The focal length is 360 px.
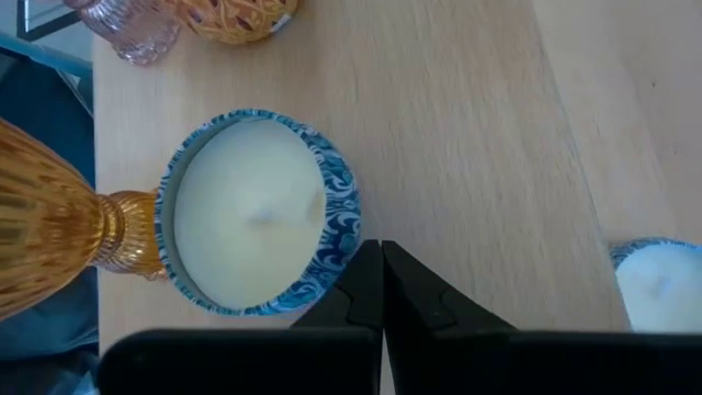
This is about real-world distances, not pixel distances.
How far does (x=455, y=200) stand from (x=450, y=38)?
57 mm

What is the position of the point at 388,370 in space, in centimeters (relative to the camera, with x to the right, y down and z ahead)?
(1.2, 5.5, 11.2)

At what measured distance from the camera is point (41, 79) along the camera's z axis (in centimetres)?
86.7

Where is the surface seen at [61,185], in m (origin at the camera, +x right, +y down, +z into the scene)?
(-0.075, -0.003, 0.093)

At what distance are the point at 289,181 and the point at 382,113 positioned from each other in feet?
0.15

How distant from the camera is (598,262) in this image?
102 mm

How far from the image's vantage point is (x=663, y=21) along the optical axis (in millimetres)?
236

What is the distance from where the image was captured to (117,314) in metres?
0.15

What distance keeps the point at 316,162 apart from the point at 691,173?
0.824 ft

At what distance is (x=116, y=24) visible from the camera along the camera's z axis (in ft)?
0.50

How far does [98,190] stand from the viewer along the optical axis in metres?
0.16

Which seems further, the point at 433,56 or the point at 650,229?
the point at 650,229

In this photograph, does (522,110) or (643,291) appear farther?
(643,291)

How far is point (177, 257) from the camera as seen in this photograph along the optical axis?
0.11 m

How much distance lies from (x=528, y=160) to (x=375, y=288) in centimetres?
7.0

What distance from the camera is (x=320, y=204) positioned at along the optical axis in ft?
0.33

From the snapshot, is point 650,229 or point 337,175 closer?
point 337,175

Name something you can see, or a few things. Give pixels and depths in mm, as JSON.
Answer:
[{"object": "blue-patterned holder", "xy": [258, 209], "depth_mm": 105}]
